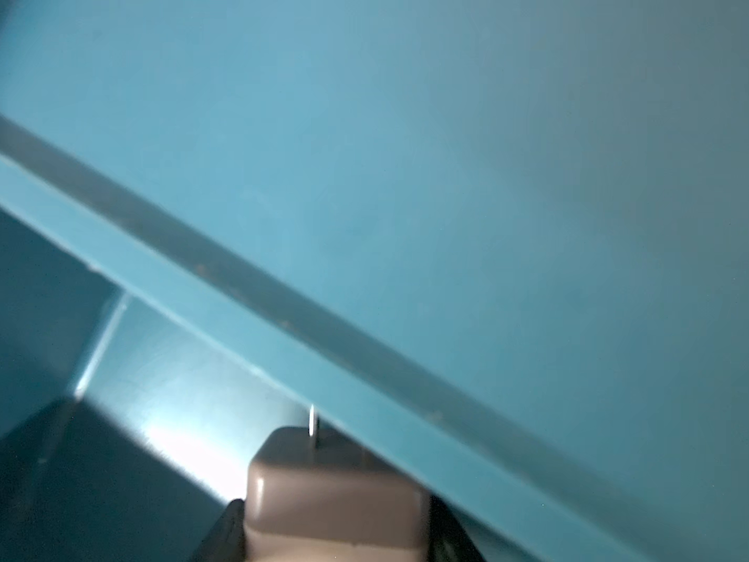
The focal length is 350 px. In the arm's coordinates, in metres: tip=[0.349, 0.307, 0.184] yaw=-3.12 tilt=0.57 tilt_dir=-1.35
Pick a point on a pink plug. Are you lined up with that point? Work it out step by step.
Pink plug: pixel (333, 552)
Going straight down, the gripper lands at: (336, 515)
Error right in the picture ≈ 0.002 m
Error up in the picture ≈ 0.003 m
Picture right, in the arm's axes = (cos(yaw), sin(yaw)) = (cos(-3.12), sin(-3.12)) = (-1.000, -0.022)
Picture up, in the arm's axes = (-sin(yaw), cos(yaw)) = (0.022, -1.000)
Move = error right × picture right + error up × picture up = 0.002 × (-1.000, -0.022) + 0.003 × (0.022, -1.000) = (-0.002, -0.003) m
Target = tip + move = (0.349, 0.307) + (-0.002, -0.003) = (0.347, 0.304) m
Distance to move = √((-0.002)² + (-0.003)²) = 0.004 m
Lined up (within 0.02 m)? 0.004 < 0.02, so yes
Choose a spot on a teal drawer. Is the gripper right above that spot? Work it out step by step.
Teal drawer: pixel (440, 163)
Going straight down, the gripper lands at: (336, 515)
Error right in the picture ≈ 0.020 m
Error up in the picture ≈ 0.065 m
Picture right, in the arm's axes = (cos(yaw), sin(yaw)) = (cos(-3.12), sin(-3.12)) = (-1.000, -0.022)
Picture up, in the arm's axes = (-sin(yaw), cos(yaw)) = (0.022, -1.000)
Move = error right × picture right + error up × picture up = 0.020 × (-1.000, -0.022) + 0.065 × (0.022, -1.000) = (-0.019, -0.065) m
Target = tip + move = (0.349, 0.307) + (-0.019, -0.065) = (0.330, 0.242) m
Distance to move = √((-0.019)² + (-0.065)²) = 0.068 m
Lined up (within 0.02 m)? 0.068 ≥ 0.02, so no
